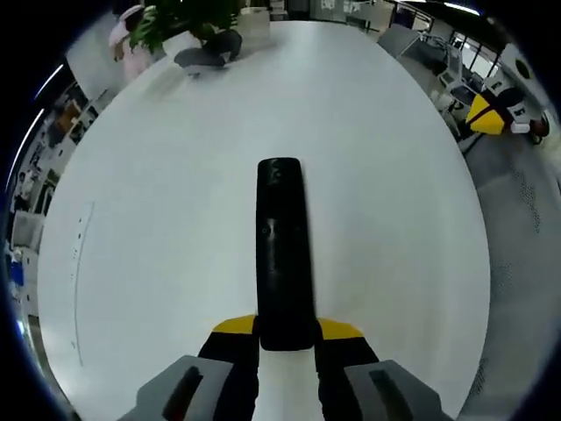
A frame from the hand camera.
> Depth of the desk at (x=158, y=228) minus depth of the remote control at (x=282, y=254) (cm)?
Depth difference is 2.3 cm.
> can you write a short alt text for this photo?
a robot gripper reaches toward a long dark object on a white table.
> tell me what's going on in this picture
a gripper with yellow-tipped fingers is at one end of a slim black object on a white tabletop, with a leafy plant and a cluttered room in the background.
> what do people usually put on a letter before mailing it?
a postage stamp
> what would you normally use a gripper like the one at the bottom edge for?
grabbing and holding things
